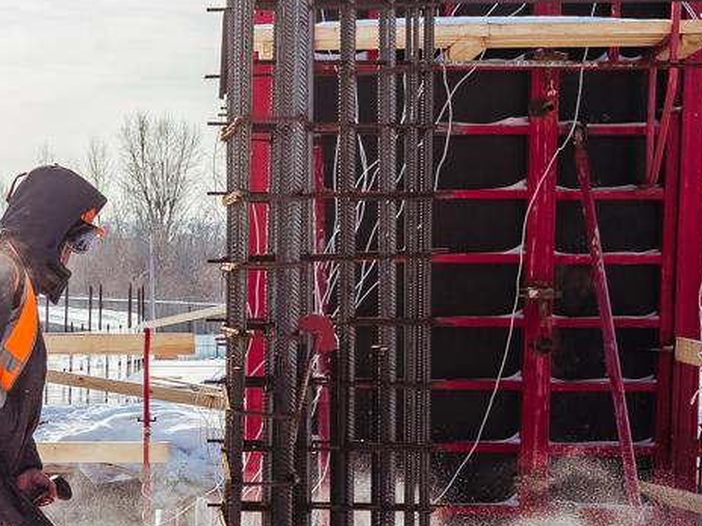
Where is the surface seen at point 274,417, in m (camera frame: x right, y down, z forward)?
(-0.27, 0.55, 4.41)

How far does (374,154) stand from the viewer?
7.38 meters

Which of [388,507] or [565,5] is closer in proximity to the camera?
[388,507]

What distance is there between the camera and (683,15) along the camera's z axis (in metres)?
7.24

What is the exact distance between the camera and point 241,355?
457cm

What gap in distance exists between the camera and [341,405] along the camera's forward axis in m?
4.95

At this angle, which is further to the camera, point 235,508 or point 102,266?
point 102,266

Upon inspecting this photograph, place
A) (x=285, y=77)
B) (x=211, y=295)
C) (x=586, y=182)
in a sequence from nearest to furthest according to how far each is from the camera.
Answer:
(x=285, y=77) < (x=586, y=182) < (x=211, y=295)

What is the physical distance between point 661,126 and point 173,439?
32.3ft

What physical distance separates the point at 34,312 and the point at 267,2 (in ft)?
5.82

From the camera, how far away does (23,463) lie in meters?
4.93

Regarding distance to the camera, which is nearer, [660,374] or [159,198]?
[660,374]

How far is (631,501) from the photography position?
7.00 m

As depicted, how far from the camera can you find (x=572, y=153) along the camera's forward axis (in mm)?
7602

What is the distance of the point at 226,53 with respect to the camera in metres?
4.90

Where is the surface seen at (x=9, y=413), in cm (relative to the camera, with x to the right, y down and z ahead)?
(-133, 58, 478)

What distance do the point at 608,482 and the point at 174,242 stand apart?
4289 centimetres

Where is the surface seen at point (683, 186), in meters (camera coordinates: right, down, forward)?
(1.97, -0.45, 7.66)

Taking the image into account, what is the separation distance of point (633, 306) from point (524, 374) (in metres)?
0.88

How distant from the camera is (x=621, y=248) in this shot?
25.5ft

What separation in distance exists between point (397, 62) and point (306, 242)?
1.01m

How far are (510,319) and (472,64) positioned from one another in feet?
6.44

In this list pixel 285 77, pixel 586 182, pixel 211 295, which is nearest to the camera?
pixel 285 77
